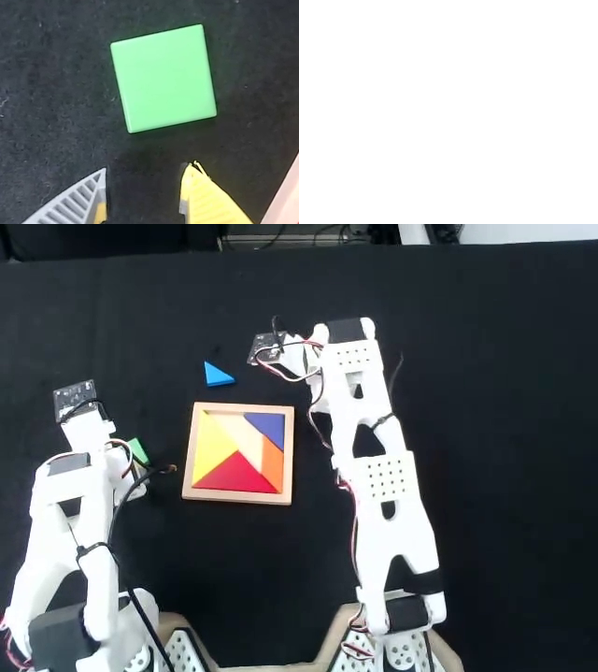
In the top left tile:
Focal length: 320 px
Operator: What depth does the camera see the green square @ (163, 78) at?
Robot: Somewhere near 120 mm.
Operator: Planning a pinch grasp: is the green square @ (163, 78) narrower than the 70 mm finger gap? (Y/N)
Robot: Y
